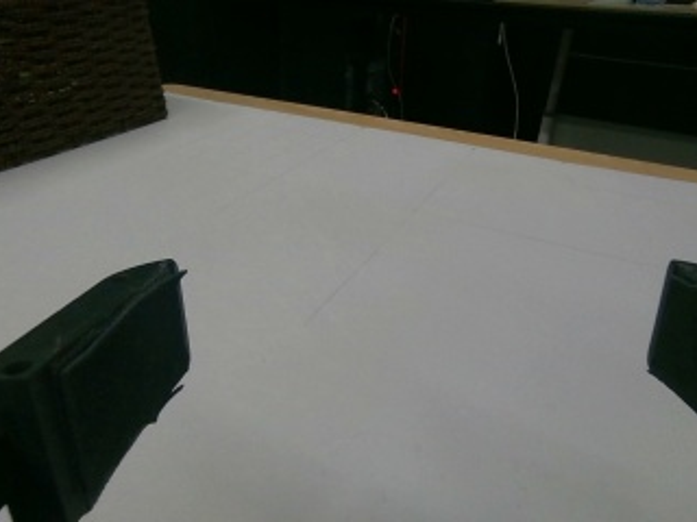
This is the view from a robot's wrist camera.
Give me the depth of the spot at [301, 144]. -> 44.5 cm.
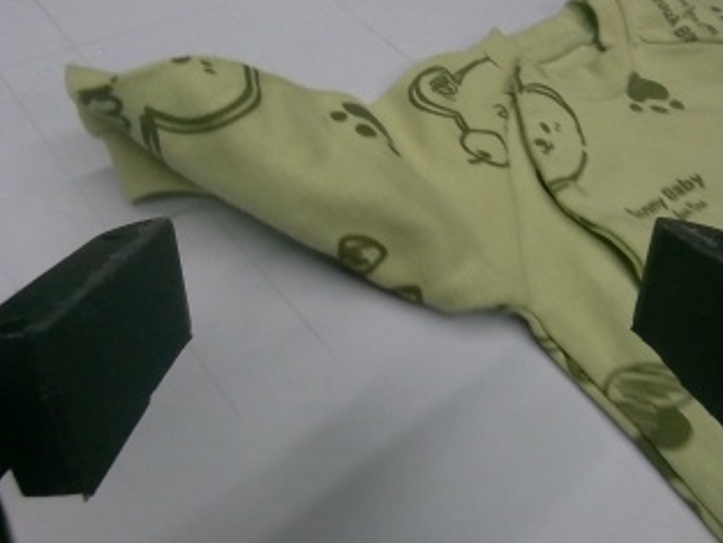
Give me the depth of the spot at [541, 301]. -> 15.8 cm.
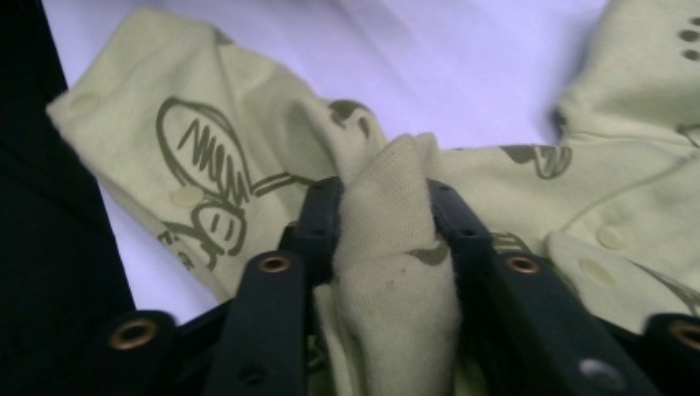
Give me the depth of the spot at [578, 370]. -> 4.7 cm.
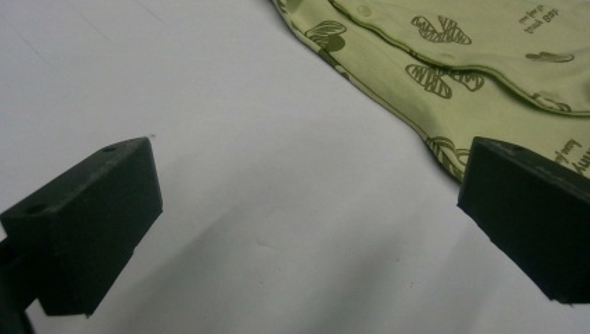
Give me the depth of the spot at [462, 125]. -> 15.0 cm.
